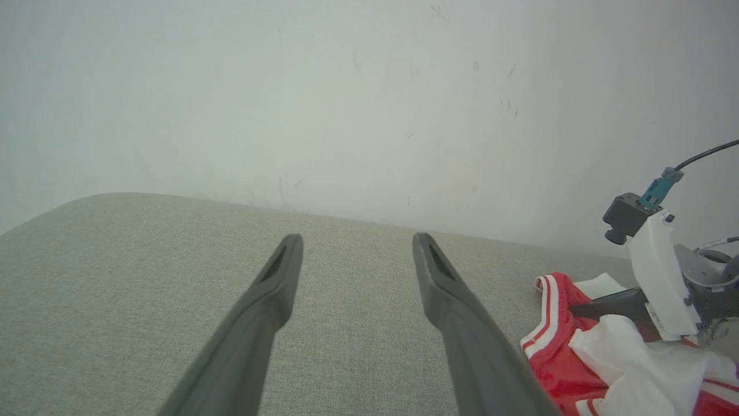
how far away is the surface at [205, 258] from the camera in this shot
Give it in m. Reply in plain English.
The surface at [205, 258] is at a depth of 0.301 meters.

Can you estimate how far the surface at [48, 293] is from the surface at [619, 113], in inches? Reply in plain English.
Straight-line distance, the surface at [619, 113] to the surface at [48, 293]: 32.5 inches.

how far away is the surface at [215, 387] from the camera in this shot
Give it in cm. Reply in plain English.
Measured from the camera, the surface at [215, 387] is 5.3 centimeters away.

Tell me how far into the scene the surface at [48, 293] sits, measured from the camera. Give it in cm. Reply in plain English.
The z-distance from the camera to the surface at [48, 293] is 23.1 centimeters.

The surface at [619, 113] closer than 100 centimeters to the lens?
yes

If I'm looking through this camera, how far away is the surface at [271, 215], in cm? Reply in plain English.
Looking through the camera, the surface at [271, 215] is about 42.0 centimeters away.

